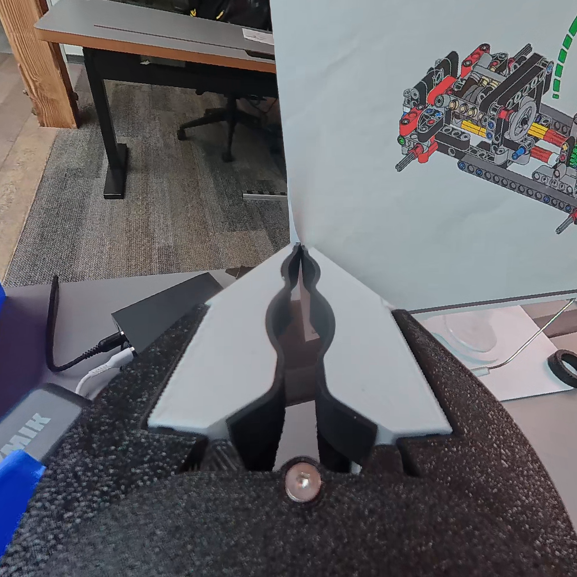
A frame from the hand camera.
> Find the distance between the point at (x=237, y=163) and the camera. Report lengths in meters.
Estimated at 1.989 m.
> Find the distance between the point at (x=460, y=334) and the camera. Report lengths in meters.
Estimated at 0.360 m.
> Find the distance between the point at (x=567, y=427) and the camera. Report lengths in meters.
Estimated at 0.312 m.
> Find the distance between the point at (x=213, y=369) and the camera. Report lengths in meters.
Estimated at 0.078 m.
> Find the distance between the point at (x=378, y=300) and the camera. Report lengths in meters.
Estimated at 0.099 m.
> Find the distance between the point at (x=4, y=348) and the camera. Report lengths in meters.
Estimated at 0.283 m.
